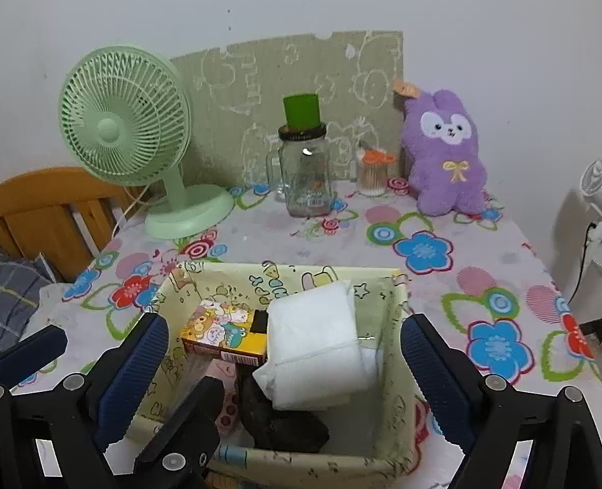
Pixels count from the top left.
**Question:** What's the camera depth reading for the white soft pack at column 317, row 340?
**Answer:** 20.8 centimetres

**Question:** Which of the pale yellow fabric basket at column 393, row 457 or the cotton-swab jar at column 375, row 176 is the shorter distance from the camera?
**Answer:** The pale yellow fabric basket

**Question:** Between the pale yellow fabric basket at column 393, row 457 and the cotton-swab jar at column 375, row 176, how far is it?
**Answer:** 44.6 centimetres

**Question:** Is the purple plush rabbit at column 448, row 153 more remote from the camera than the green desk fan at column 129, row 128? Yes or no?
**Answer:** Yes

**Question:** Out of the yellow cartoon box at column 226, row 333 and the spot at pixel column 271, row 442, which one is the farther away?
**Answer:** The yellow cartoon box at column 226, row 333

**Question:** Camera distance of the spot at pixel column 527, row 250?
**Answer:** 36.3 centimetres

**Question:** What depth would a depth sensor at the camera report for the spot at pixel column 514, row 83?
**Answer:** 44.2 centimetres

